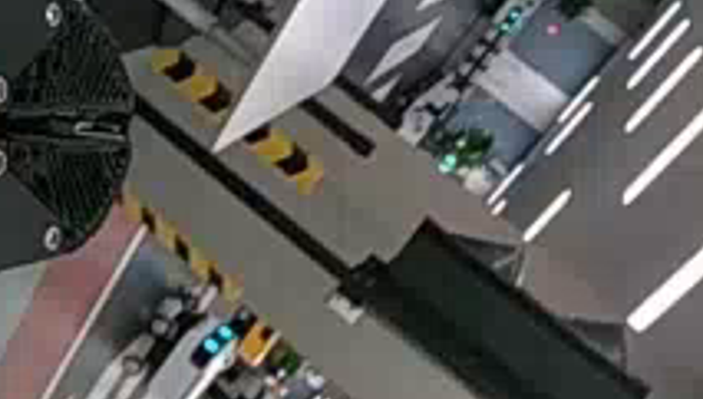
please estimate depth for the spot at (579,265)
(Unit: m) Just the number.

6.55

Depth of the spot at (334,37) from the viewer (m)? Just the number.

1.58

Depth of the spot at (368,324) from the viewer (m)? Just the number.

2.81

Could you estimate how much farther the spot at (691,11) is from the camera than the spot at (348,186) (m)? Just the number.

7.14

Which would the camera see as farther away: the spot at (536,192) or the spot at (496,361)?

spot at (536,192)

